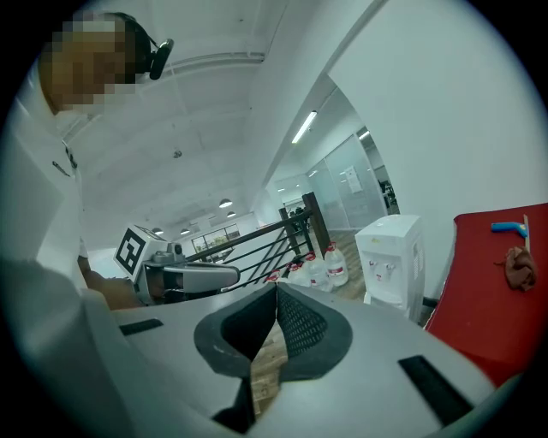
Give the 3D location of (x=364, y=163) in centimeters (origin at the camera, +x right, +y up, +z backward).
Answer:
(215.5, 139.7, -257.0)

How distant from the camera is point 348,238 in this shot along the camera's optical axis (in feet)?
10.01

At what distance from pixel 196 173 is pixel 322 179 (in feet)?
13.37

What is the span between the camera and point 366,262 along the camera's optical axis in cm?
66.1

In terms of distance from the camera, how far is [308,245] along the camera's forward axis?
1.83m

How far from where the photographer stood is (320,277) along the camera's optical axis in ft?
4.70

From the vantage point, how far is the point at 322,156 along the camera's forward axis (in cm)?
353.4

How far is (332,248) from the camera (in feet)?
5.00

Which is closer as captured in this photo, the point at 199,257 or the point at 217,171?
the point at 199,257

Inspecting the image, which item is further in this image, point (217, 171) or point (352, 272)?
point (217, 171)

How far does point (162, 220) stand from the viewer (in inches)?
184.83

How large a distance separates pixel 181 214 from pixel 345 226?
652.0cm

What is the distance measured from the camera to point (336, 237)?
11.468 ft

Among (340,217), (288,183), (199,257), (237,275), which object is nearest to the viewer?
(237,275)

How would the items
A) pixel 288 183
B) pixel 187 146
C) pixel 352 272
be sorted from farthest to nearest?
pixel 288 183 > pixel 187 146 > pixel 352 272

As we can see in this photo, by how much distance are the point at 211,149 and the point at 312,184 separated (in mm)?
3459

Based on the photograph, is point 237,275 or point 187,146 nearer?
point 237,275

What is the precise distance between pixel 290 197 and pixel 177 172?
372.5 cm

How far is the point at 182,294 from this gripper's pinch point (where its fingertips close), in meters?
0.14

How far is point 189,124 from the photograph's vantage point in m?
2.01

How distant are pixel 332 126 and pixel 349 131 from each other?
1.741 ft

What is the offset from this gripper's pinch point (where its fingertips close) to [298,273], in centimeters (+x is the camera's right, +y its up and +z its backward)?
(27.6, -52.8, -127.3)

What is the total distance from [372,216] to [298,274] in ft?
9.08

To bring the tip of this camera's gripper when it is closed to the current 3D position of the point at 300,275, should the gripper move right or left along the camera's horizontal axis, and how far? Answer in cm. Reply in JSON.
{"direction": "right", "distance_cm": 30.3}

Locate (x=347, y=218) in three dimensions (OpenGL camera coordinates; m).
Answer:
(2.216, 0.101, -3.621)

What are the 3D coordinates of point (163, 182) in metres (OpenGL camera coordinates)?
(-3.370, 1.190, -3.090)

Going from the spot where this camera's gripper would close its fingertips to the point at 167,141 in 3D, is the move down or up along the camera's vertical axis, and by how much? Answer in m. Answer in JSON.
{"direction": "up", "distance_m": 1.817}
